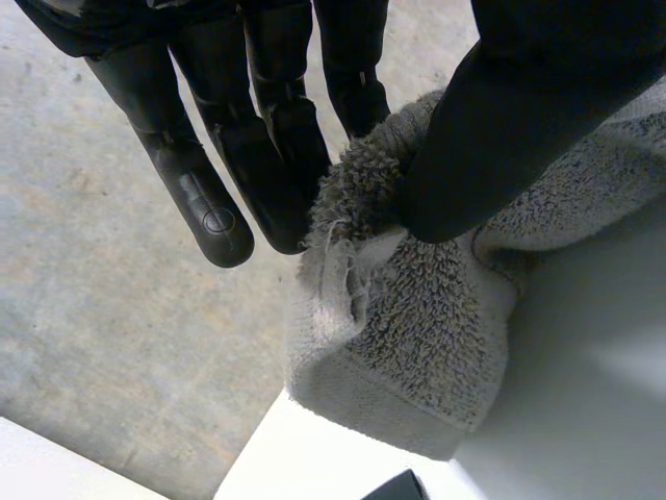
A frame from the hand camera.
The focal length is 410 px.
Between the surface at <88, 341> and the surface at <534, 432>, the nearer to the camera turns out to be the surface at <534, 432>.
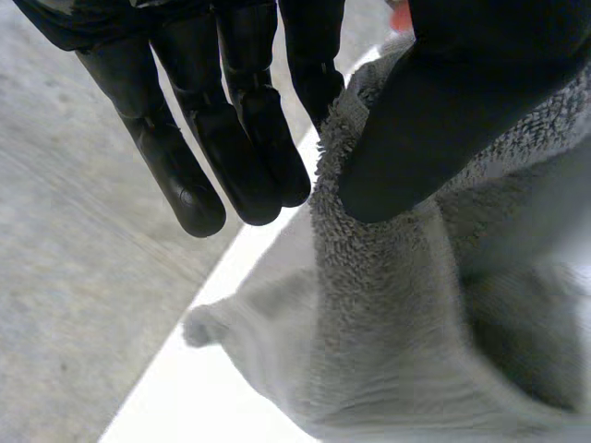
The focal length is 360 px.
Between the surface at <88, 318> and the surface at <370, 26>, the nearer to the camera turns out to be the surface at <88, 318>.
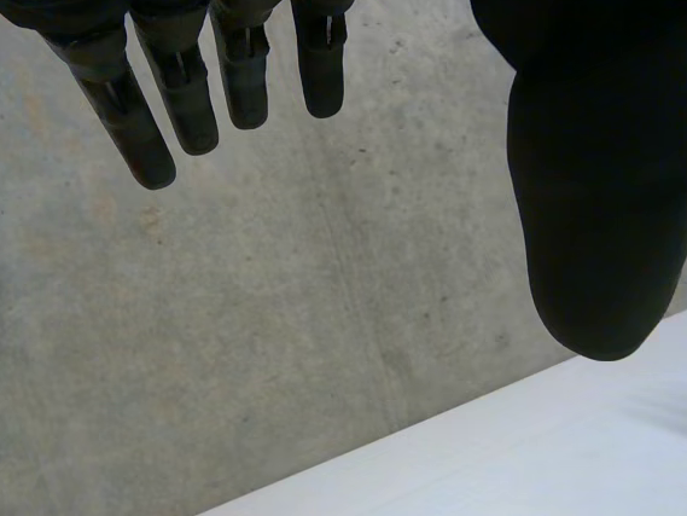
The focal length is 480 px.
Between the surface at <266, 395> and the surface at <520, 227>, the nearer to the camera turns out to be the surface at <266, 395>.
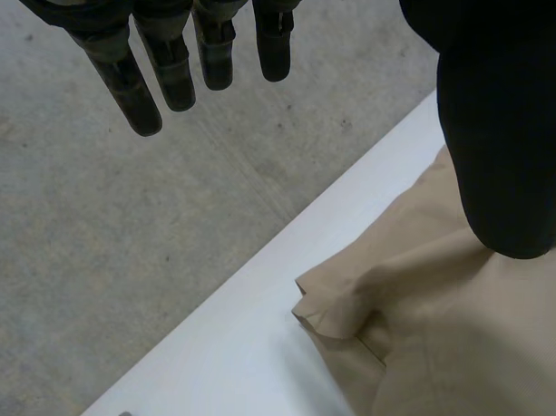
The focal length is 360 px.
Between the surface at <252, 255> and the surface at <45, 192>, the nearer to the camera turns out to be the surface at <45, 192>.
